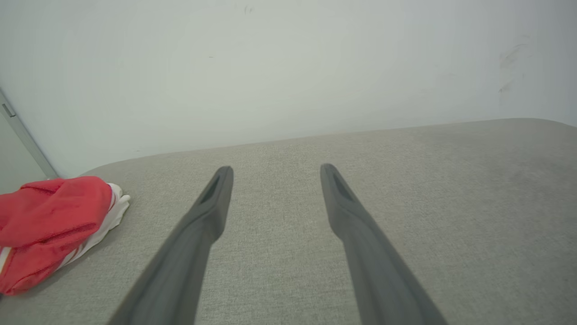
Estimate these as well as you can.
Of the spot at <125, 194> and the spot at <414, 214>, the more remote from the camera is the spot at <125, 194>.
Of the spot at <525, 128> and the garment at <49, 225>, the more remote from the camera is the spot at <525, 128>.
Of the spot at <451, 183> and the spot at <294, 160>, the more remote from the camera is the spot at <294, 160>.
